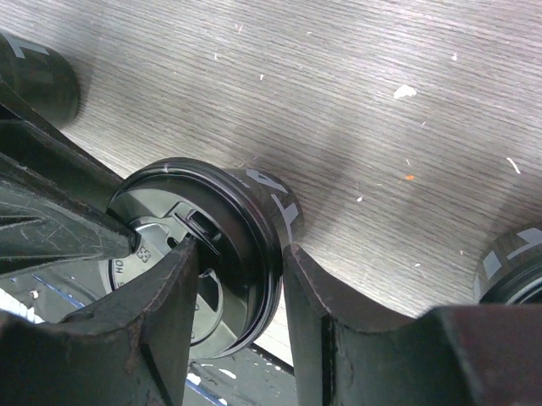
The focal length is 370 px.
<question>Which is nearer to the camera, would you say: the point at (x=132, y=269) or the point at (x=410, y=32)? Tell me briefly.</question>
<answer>It looks like the point at (x=132, y=269) is nearer.</answer>
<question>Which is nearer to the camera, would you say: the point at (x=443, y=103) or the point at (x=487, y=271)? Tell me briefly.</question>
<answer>It looks like the point at (x=487, y=271) is nearer.</answer>
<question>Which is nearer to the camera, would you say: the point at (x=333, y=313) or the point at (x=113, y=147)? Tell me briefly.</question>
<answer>It looks like the point at (x=333, y=313) is nearer.</answer>
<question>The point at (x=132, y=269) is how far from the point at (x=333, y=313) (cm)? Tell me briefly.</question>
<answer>11.4cm</answer>
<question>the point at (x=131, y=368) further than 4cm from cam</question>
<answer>Yes.</answer>
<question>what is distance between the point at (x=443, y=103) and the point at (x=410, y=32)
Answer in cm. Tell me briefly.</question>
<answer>That's roughly 4.1cm.</answer>
